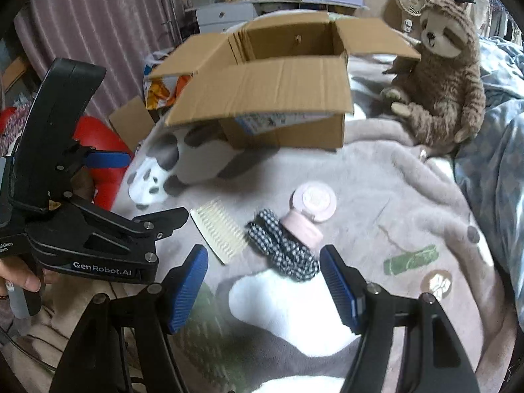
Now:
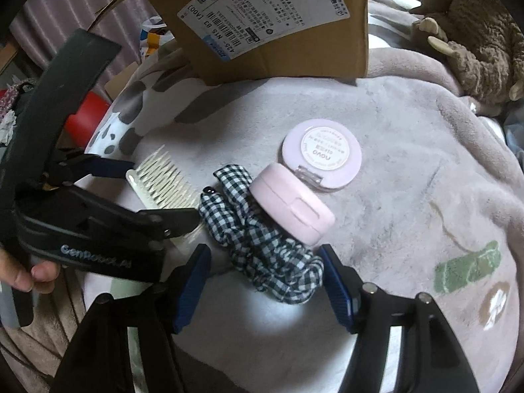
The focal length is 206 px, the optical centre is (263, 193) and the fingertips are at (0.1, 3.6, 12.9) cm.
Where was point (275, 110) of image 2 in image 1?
[286, 176]
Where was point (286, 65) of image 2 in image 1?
[291, 140]
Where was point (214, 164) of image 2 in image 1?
[250, 207]
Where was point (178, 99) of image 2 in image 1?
[214, 158]
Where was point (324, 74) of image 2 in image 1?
[315, 146]
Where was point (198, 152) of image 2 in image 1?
[238, 199]
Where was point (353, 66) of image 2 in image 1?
[334, 141]
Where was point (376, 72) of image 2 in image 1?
[349, 141]
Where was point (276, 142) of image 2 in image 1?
[288, 195]
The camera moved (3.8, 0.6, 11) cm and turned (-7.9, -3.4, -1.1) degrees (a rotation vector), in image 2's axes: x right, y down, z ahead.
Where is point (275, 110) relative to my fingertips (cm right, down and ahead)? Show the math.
Same point in image 1: (286, 176)
Lens distortion: too large to triangulate
Depth by eye ~ 16.4 cm
Right of the camera ~ 1.0 cm
Down from the camera ~ -7.0 cm
Offset = (right, down, depth) - fingertips = (1.0, -7.0, 16.4) - (0.1, 3.6, 12.9) = (0.9, -10.6, 3.5) cm
Would the fingertips close on that exact spot? no
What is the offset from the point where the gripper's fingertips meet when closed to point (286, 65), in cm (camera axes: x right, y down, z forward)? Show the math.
Same point in image 1: (291, 140)
Lens distortion: too large to triangulate
Depth by eye ~ 16.5 cm
Right of the camera ~ 2.2 cm
Down from the camera ~ -11.9 cm
Offset = (right, down, depth) - fingertips = (2.2, -11.9, 16.5) - (0.1, 3.6, 12.9) = (2.1, -15.5, 3.6) cm
Would the fingertips close on that exact spot? no
